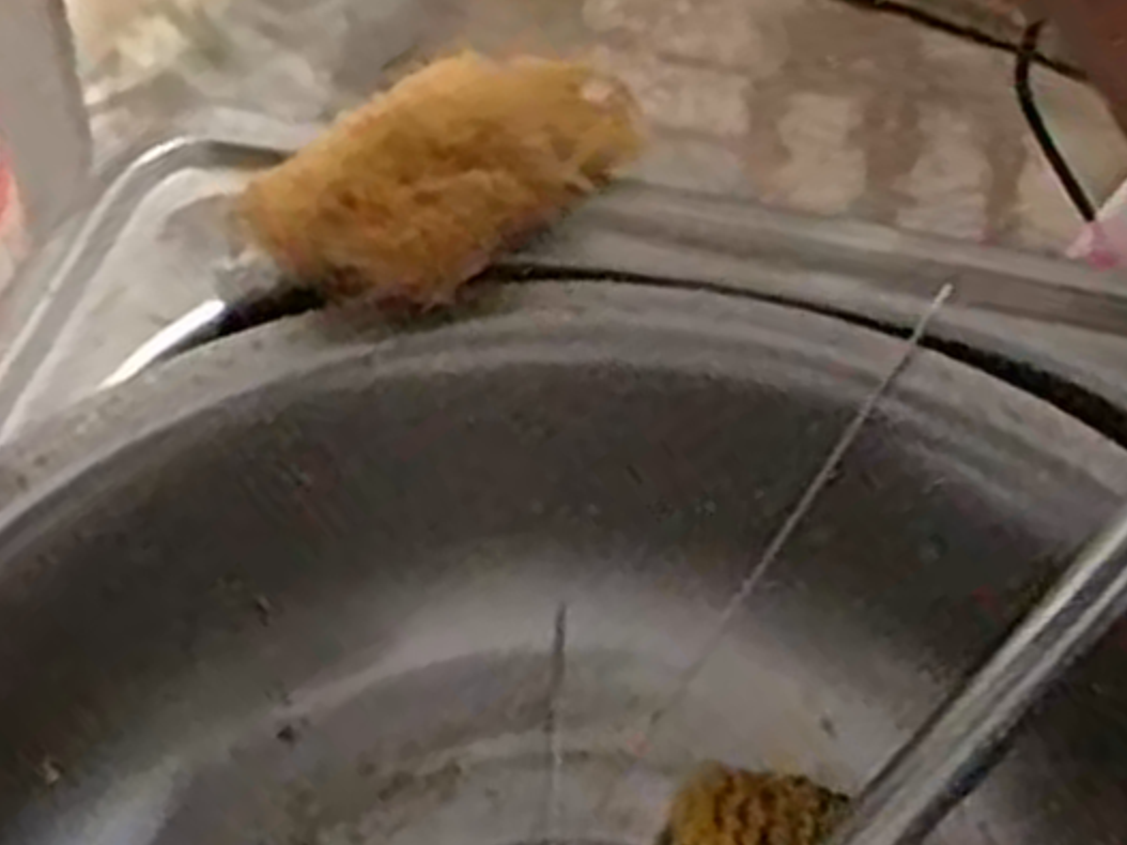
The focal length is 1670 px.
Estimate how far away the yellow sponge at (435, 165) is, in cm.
43.3
